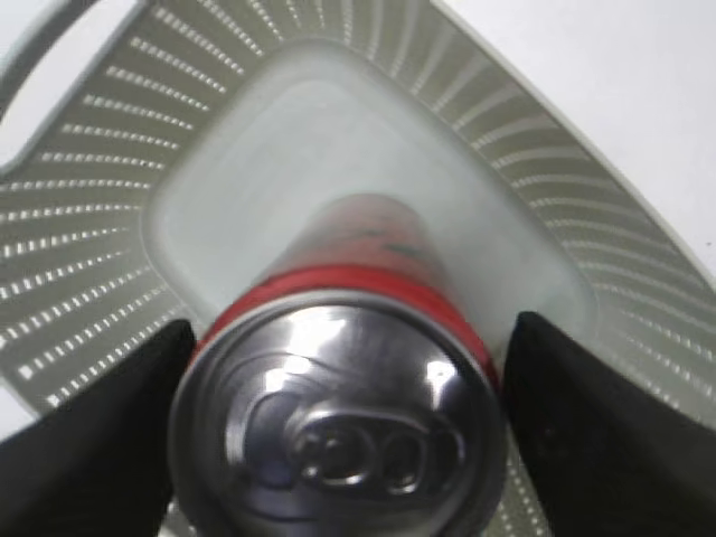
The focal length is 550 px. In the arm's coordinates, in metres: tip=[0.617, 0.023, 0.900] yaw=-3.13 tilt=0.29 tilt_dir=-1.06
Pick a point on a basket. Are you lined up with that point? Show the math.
Basket: at (222, 118)
Going straight down, the gripper lands at: (355, 363)
Offset right in the picture ≈ -0.070 m
Offset up in the picture ≈ 0.060 m
Picture right, in the arm's axes = (cos(yaw), sin(yaw)) = (cos(-3.13), sin(-3.13)) = (-1.000, -0.012)
Picture up, in the arm's axes = (-sin(yaw), cos(yaw)) = (0.012, -1.000)
Move = offset right * picture right + offset up * picture up = -0.070 * (-1.000, -0.012) + 0.060 * (0.012, -1.000) = (0.071, -0.059) m
New position = tip + move = (0.617, 0.023) + (0.071, -0.059) = (0.688, -0.036) m
Distance to move = sqrt(0.071^2 + (-0.059)^2) = 0.092 m
Lined up (within 0.02 m)? 0.092 >= 0.02, so no
